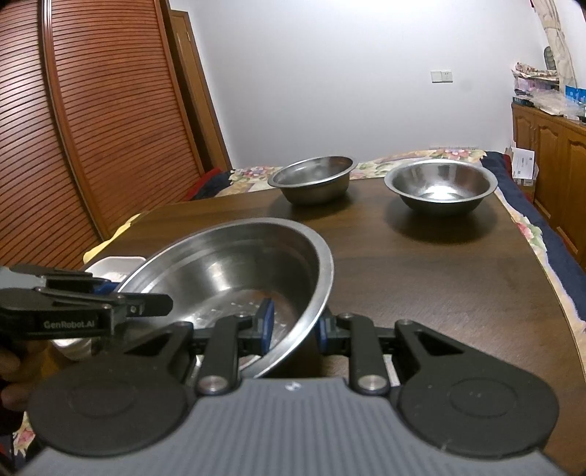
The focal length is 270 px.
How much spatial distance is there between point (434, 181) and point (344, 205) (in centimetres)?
12.2

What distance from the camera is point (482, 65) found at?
1.284m

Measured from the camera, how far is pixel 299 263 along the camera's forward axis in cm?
17.4

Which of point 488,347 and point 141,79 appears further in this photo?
point 141,79

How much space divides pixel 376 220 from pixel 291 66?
202.2 cm

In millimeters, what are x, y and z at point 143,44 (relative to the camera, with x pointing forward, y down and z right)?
(890, -956, -742)

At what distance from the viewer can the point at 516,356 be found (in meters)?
0.113

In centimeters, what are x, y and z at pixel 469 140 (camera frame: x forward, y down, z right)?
(163.2, -76.4, 130.3)

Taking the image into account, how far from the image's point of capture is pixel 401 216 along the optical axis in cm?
28.4

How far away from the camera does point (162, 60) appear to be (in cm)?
102.2

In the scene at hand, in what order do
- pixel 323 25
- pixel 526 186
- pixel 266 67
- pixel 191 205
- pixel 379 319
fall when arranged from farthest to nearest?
pixel 266 67
pixel 323 25
pixel 526 186
pixel 191 205
pixel 379 319

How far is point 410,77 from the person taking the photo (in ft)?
5.143

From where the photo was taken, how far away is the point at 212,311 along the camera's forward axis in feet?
0.639

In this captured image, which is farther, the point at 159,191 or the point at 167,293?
the point at 159,191

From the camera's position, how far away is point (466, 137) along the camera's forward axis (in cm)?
163.1

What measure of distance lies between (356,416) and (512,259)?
220 millimetres

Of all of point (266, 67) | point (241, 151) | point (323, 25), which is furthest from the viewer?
point (241, 151)

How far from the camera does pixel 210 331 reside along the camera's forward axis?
0.092 metres

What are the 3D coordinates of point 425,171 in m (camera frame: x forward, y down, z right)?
(0.304, -0.088, 0.160)

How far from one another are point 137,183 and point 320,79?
152.7cm

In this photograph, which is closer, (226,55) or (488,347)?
(488,347)

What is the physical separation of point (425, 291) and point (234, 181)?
4.523ft

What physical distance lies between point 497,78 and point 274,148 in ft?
6.413
